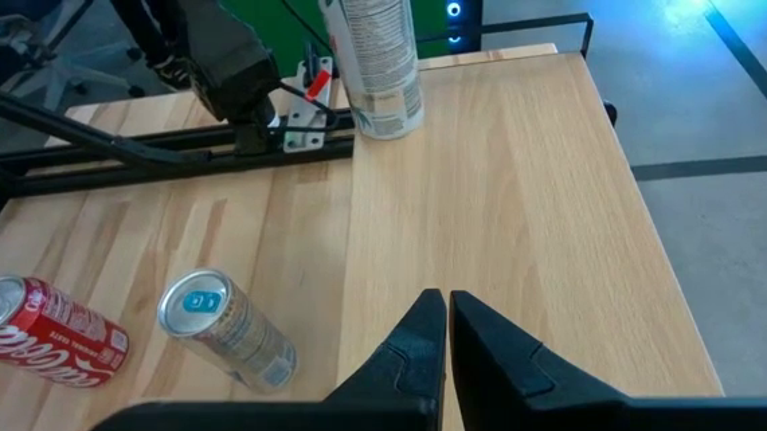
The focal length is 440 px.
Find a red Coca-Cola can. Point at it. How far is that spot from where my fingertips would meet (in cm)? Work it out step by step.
Where the fingertips would meet: pixel (455, 312), depth ≈ 10.9 cm
Red Coca-Cola can: pixel (49, 336), depth ≈ 34.7 cm
Ahead = object depth - fingertip depth = 34.7 - 10.9 = 23.8 cm
Right of the fingertips ≈ -30.2 cm
Down from the fingertips ≈ 6.1 cm
Distance = √(ahead² + right² + down²) = √(23.8² + (-30.2)² + 6.1²) = 38.9 cm
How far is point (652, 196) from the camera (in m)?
1.436
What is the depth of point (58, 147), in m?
0.612
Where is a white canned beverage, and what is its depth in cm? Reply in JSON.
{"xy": [368, 24], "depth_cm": 26.6}
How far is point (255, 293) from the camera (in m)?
0.454
